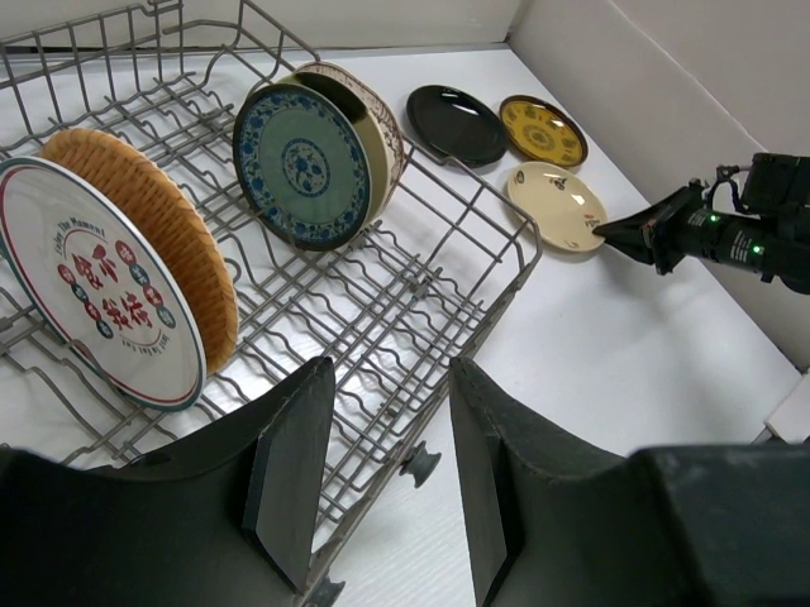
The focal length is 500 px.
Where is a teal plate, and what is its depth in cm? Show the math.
Pixel: (299, 154)
Endpoints: (267, 86), (336, 246)
Size in the image = √((336 - 267)² + (246 - 86)²) = 174 px
Physical size ≈ 14.8 cm
Depth = focal length · physical size / size in the image = 500 · 14.8 / 174 = 42.5 cm
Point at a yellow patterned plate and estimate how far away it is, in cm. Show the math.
Pixel: (544, 133)
Endpoints: (508, 97), (576, 165)
Size in the image = √((576 - 508)² + (165 - 97)²) = 96 px
Physical size ≈ 14.7 cm
Depth = focal length · physical size / size in the image = 500 · 14.7 / 96 = 76.6 cm
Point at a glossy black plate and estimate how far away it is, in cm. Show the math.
Pixel: (448, 119)
Endpoints: (408, 102), (505, 150)
Size in the image = √((505 - 408)² + (150 - 102)²) = 108 px
Physical size ≈ 14.4 cm
Depth = focal length · physical size / size in the image = 500 · 14.4 / 108 = 66.7 cm
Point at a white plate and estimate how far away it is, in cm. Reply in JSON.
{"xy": [85, 266], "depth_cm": 31.0}
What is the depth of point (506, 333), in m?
0.526
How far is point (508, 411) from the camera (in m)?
0.097
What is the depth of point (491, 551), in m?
0.076
